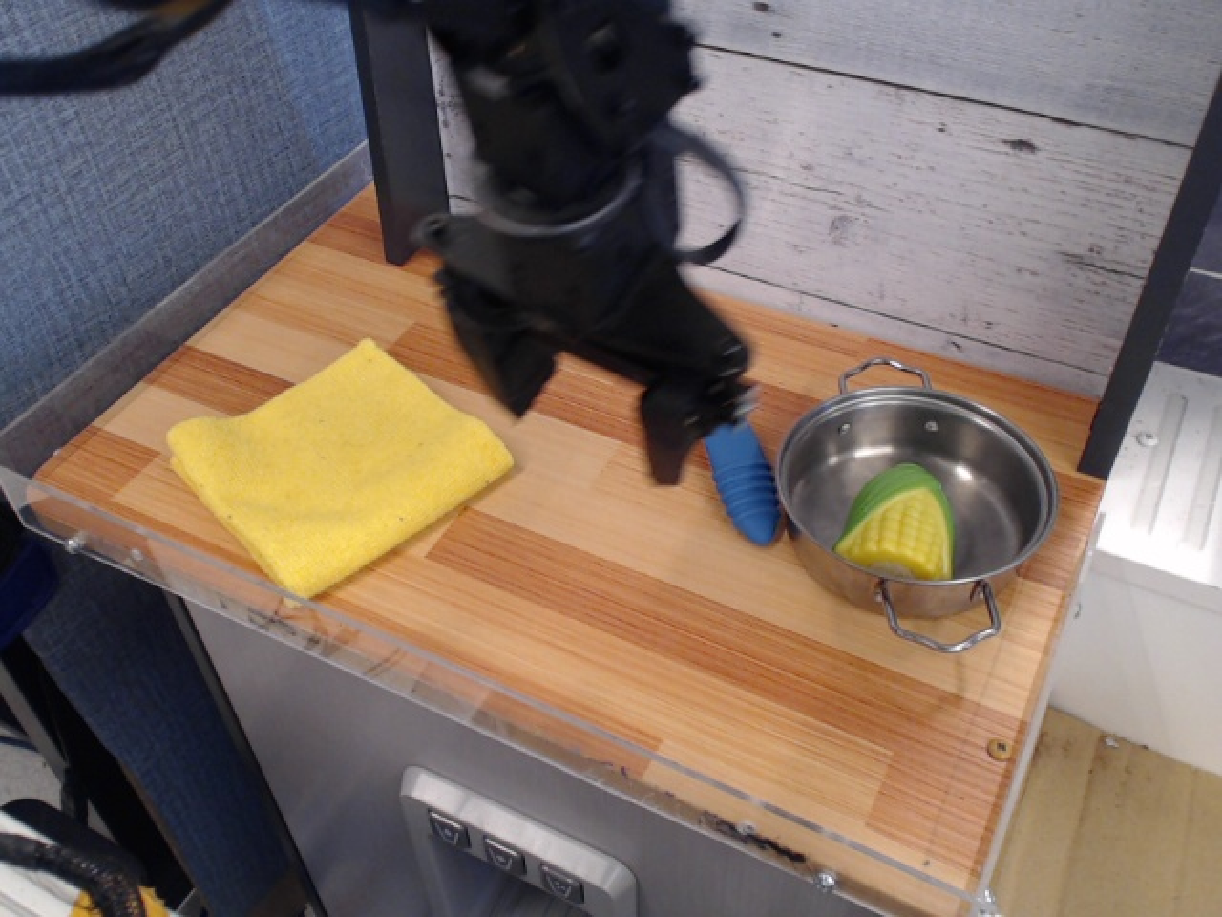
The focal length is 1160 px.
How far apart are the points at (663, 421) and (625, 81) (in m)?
0.10
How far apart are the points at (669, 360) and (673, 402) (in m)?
0.01
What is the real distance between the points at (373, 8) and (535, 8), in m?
0.04
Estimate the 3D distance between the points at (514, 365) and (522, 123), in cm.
11.7
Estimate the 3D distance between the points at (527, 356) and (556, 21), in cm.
15.9
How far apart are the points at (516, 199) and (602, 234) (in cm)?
2.4
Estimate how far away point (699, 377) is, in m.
0.31
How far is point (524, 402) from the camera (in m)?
0.37
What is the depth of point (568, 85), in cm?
23.2
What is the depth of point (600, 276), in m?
0.29
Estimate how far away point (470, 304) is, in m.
0.33
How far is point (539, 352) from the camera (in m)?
0.37
